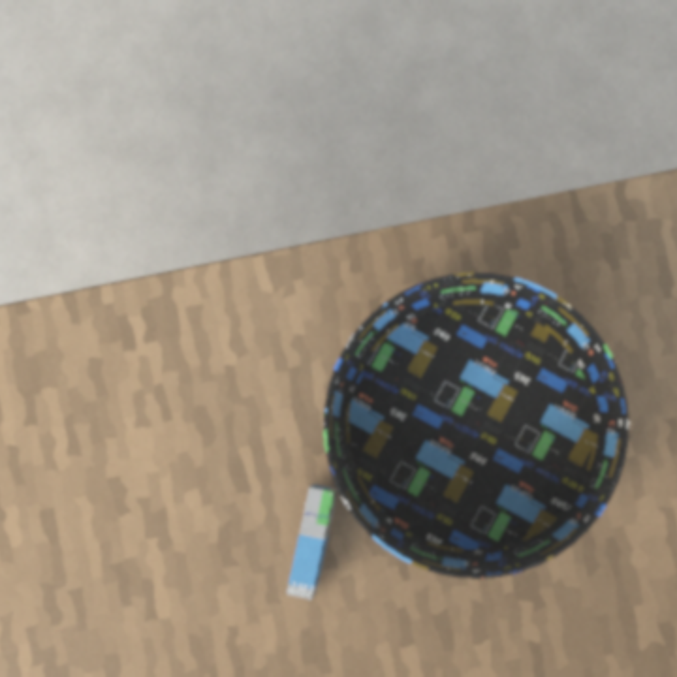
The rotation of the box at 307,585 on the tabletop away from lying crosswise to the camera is 78 deg.
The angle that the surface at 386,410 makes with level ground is 0 deg.
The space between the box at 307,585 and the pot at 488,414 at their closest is 0.5 inches.
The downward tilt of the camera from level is 84 deg.
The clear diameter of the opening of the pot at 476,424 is 8.6 inches.
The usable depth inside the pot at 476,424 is 4.2 inches.
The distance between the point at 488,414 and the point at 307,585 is 7.8 inches.
